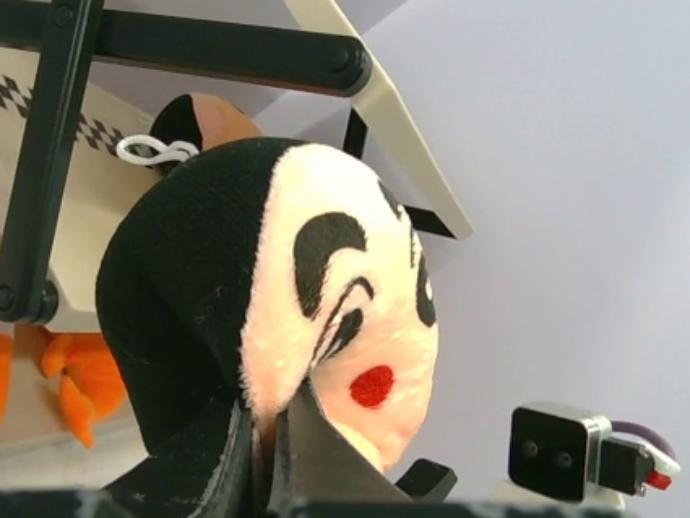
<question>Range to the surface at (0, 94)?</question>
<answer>Around 40.5 cm</answer>
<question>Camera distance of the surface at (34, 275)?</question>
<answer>Around 31.7 cm</answer>
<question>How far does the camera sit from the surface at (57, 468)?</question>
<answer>Around 56.0 cm</answer>
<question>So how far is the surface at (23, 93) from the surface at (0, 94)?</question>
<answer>Around 3.3 cm</answer>
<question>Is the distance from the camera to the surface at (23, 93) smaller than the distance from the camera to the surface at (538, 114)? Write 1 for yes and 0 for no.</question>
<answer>1</answer>
